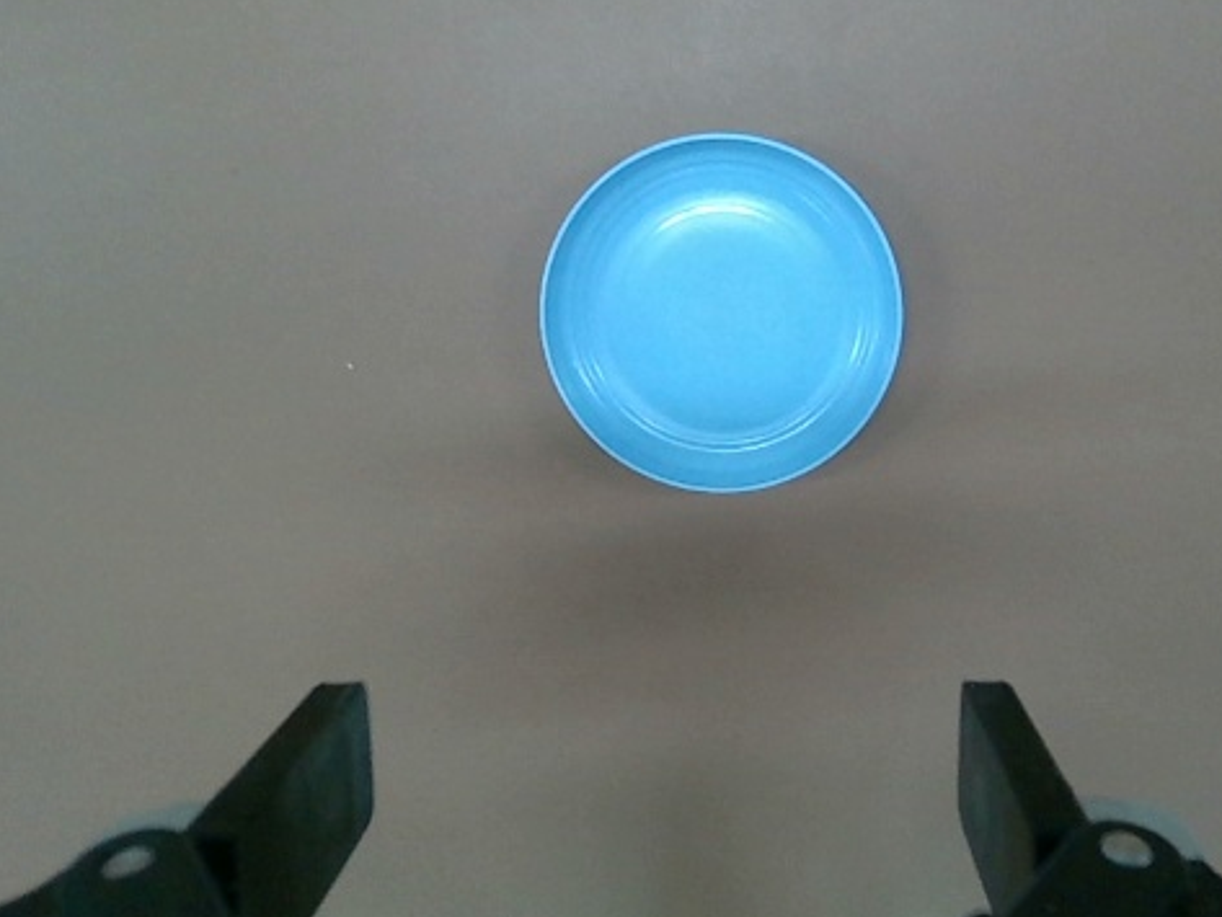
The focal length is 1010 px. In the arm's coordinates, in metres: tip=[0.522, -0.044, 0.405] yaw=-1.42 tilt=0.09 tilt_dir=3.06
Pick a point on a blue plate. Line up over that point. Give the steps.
Blue plate: pixel (719, 295)
Where the gripper would land: (727, 314)
Offset right in the picture ≈ -0.004 m
Offset up in the picture ≈ 0.010 m
Picture right, in the arm's axes = (cos(yaw), sin(yaw)) = (cos(-1.42), sin(-1.42)) = (0.150, -0.989)
Picture up, in the arm's axes = (-sin(yaw), cos(yaw)) = (0.989, 0.150)
Move = offset right * picture right + offset up * picture up = -0.004 * (0.150, -0.989) + 0.010 * (0.989, 0.150) = (0.009, 0.005) m
Goal = tip + move = (0.522, -0.044) + (0.009, 0.005) = (0.531, -0.039) m
Length of the move = sqrt(0.009^2 + 0.005^2) = 0.010 m
Lined up to begin with (within 0.02 m)? 0.010 < 0.02, so yes
